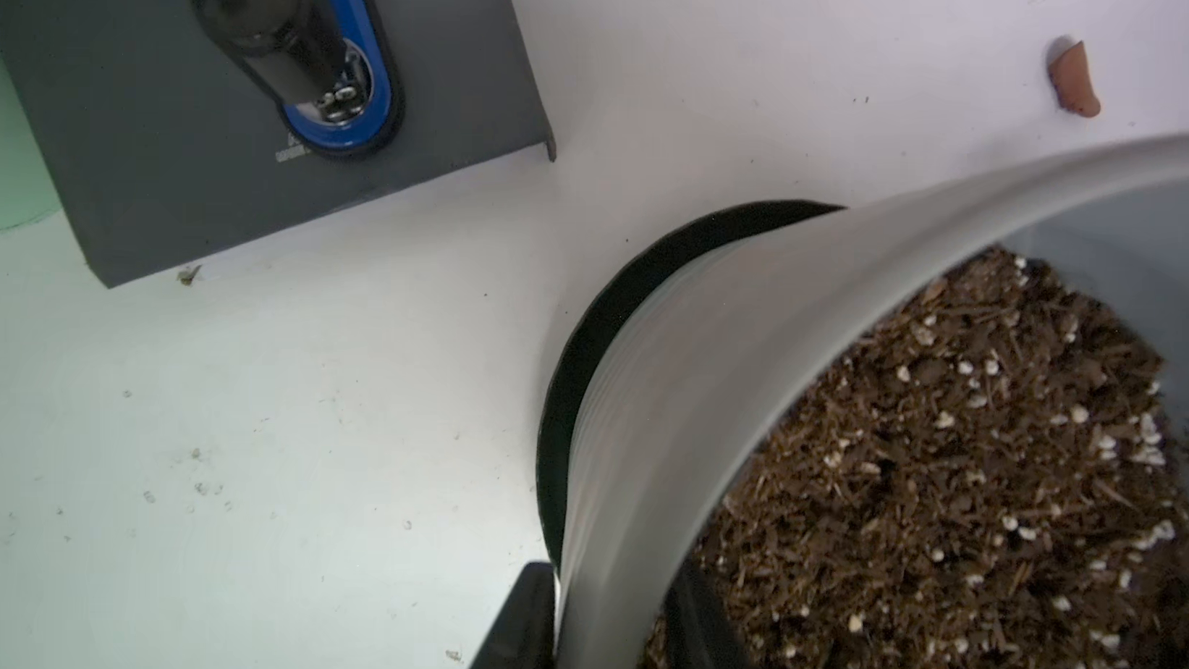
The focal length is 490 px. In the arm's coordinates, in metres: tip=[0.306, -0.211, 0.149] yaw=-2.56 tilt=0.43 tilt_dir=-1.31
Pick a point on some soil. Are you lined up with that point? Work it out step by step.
Soil: pixel (948, 543)
Where the gripper would land: (614, 582)
Gap right in the image ≈ 0.124 m
Gap up in the image ≈ -0.031 m (as if seen from straight overhead; perspective puts the point's pixel above the landing spot)
Image right, in the arm's axes = (cos(yaw), sin(yaw)) = (cos(-2.56), sin(-2.56)) = (-0.836, -0.549)
Image up, in the arm's axes = (-sin(yaw), cos(yaw)) = (0.549, -0.836)
Move = gap right × image right + gap up × image up = 0.124 × (-0.836, -0.549) + (-0.031) × (0.549, -0.836) = (-0.121, -0.042) m
Goal = tip + move = (0.306, -0.211) + (-0.121, -0.042) = (0.185, -0.253) m
Distance to move = √((-0.121)² + (-0.042)²) = 0.128 m
Lined up (within 0.02 m)? 0.128 ≥ 0.02, so no
